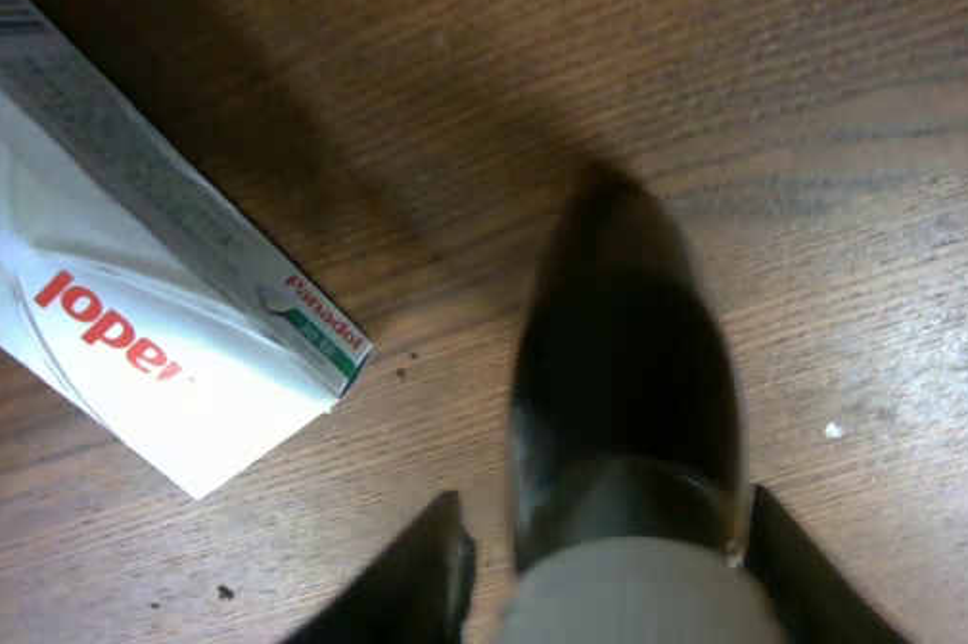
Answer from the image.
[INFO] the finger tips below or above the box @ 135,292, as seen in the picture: below
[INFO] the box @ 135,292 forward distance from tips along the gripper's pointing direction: 3.8 cm
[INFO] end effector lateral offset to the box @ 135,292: left 8.7 cm
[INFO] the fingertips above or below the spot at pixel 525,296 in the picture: below
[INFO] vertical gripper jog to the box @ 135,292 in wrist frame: up 2.2 cm
